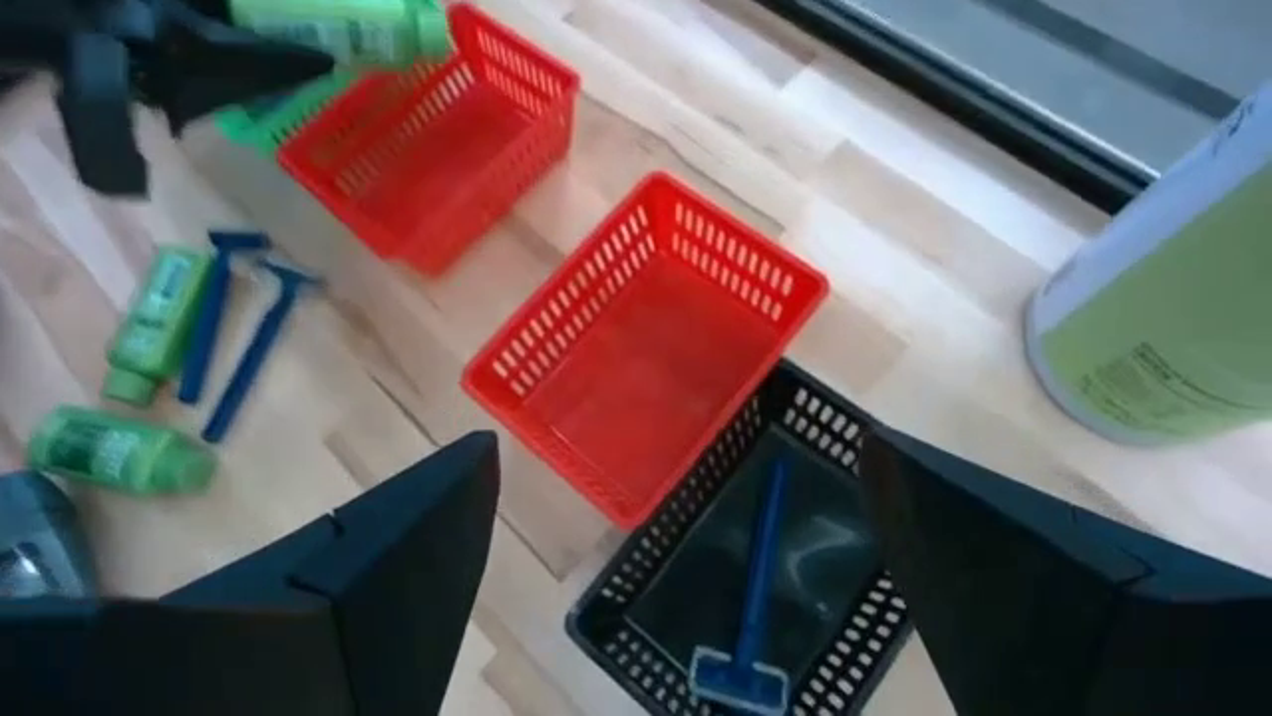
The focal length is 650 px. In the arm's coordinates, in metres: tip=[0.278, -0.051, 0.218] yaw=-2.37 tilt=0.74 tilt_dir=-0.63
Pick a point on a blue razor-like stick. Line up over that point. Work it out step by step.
Blue razor-like stick: at (752, 595)
Going straight down, the gripper lands at: (725, 559)
Error right in the picture: about 0.012 m
Error up in the picture: about -0.017 m
Picture right, in the arm's axes = (cos(yaw), sin(yaw)) = (cos(-2.37), sin(-2.37)) = (-0.717, -0.697)
Picture up, in the arm's axes = (-sin(yaw), cos(yaw)) = (0.697, -0.717)
Move = error right * picture right + error up * picture up = 0.012 * (-0.717, -0.697) + (-0.017) * (0.697, -0.717) = (-0.020, 0.004) m
Goal = tip + move = (0.278, -0.051) + (-0.020, 0.004) = (0.258, -0.047) m
Distance to move = sqrt((-0.020)^2 + 0.004^2) = 0.02040 m
Lined up before moving (within 0.02 m)? 0.02040 >= 0.02, so no
